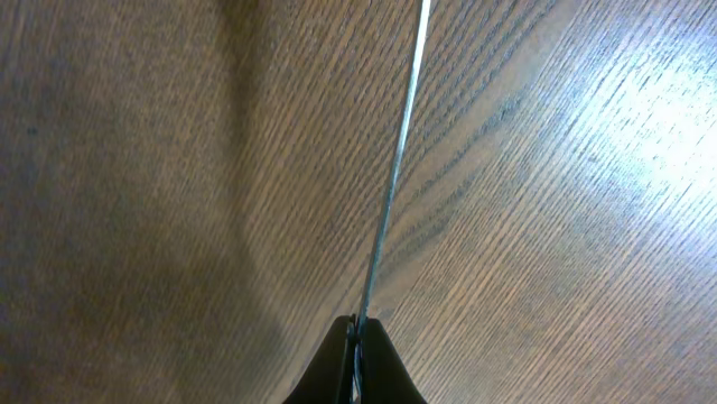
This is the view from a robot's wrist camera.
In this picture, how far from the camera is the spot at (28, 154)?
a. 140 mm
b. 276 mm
a. 140 mm
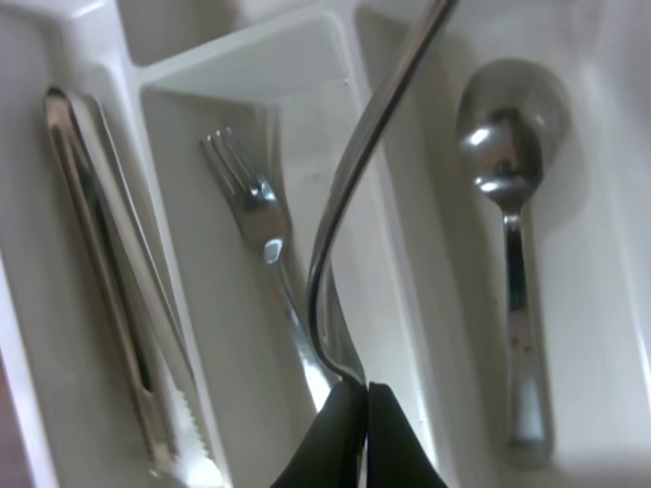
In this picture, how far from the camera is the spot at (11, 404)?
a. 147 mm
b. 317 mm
b. 317 mm
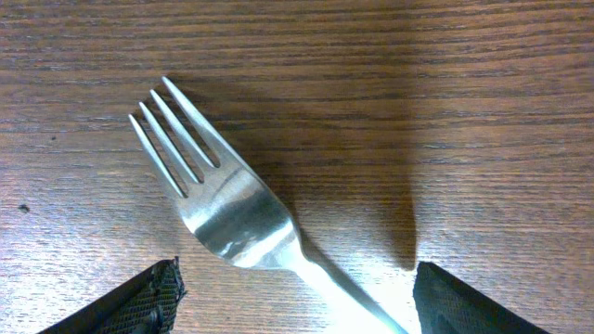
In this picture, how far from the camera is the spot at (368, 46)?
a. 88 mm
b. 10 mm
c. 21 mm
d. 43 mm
a. 88 mm
